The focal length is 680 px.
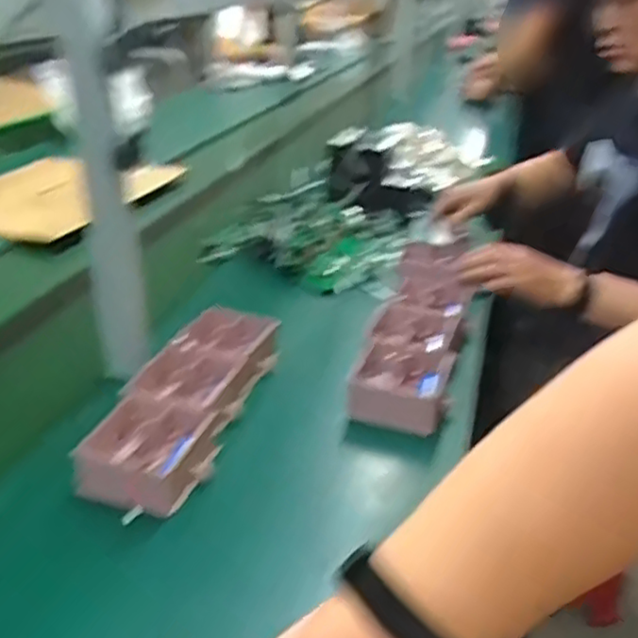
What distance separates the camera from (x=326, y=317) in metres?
1.095

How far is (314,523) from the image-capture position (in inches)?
30.78

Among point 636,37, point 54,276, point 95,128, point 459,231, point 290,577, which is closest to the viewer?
point 95,128

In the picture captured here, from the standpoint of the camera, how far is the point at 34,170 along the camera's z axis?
1.342 m

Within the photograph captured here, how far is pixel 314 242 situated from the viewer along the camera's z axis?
1148 millimetres

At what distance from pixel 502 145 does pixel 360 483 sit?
2066 mm

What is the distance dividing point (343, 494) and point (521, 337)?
55.8 centimetres

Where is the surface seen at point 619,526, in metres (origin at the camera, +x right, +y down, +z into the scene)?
(0.132, 0.091, 0.297)

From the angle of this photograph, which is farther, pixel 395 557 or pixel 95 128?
pixel 95 128

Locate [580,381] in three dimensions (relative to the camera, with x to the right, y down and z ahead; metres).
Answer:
(0.129, 0.031, 0.334)

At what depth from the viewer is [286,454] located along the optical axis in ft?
2.536

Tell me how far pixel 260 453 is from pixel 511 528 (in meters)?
0.489

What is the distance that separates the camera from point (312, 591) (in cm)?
78.8

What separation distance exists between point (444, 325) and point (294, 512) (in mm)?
301

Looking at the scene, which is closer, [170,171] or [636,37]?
[636,37]

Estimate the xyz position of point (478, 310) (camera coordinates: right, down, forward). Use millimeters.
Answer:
(228, -11, 972)

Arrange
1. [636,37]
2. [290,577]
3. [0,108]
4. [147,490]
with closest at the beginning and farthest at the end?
1. [147,490]
2. [290,577]
3. [636,37]
4. [0,108]

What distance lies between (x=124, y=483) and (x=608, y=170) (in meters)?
0.850

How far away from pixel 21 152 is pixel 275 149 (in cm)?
82.8

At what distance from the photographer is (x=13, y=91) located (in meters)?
1.765

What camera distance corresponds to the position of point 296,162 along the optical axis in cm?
226.8

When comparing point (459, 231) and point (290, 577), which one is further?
point (459, 231)

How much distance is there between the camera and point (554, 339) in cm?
118.0
